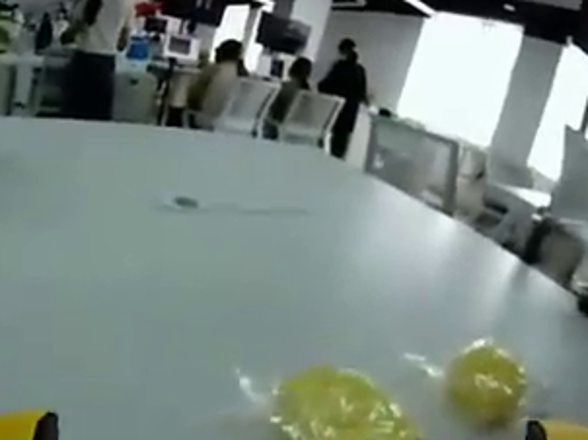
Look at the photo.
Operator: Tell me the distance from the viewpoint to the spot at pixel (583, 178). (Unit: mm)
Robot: 922 mm
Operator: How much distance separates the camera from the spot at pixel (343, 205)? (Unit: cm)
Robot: 83 cm
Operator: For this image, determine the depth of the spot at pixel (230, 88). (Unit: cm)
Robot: 259 cm
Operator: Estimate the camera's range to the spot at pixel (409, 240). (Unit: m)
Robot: 0.75 m
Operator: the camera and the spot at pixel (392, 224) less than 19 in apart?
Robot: no
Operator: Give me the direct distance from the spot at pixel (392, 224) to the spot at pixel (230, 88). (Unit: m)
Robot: 2.08 m
